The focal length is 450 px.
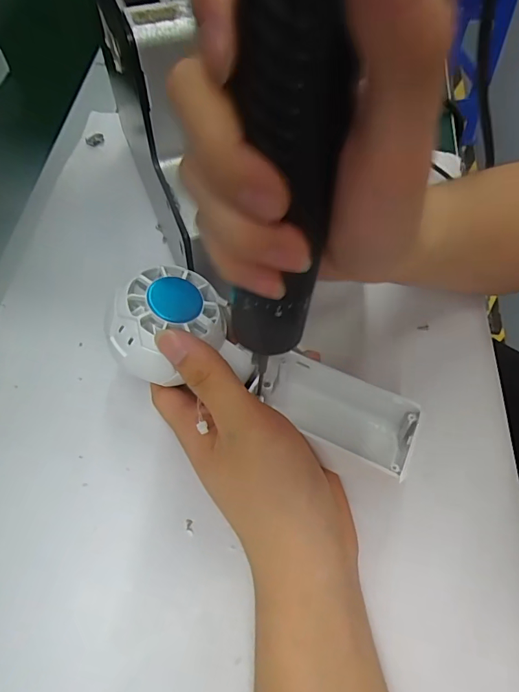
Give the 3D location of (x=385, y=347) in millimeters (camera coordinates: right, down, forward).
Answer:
(83, 1, 294)

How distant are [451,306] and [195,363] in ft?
0.62

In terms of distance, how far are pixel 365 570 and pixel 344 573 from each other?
0.05 m

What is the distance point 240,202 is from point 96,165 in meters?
0.28

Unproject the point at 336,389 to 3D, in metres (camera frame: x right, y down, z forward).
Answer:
(0.042, 0.024, 0.245)

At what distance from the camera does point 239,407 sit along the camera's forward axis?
0.20 m

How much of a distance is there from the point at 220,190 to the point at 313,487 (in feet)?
0.41

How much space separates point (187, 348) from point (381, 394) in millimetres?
101

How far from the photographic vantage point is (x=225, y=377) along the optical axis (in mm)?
205

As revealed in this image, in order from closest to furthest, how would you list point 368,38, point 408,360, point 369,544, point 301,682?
point 368,38
point 301,682
point 369,544
point 408,360

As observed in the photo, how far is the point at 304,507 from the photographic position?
18.3cm

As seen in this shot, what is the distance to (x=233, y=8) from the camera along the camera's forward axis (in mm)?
120

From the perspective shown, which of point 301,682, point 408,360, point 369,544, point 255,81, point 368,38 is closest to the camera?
point 368,38

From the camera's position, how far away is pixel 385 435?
23.7cm

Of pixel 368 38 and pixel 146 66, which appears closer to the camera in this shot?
pixel 368 38

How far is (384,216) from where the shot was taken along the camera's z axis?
0.453ft

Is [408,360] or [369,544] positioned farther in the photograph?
[408,360]

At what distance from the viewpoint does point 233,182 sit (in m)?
0.14

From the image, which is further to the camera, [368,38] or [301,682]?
[301,682]

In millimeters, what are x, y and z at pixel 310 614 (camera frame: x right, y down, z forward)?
(20, 106, 177)

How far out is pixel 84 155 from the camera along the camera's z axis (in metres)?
0.37

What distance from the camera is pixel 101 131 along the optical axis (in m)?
0.37
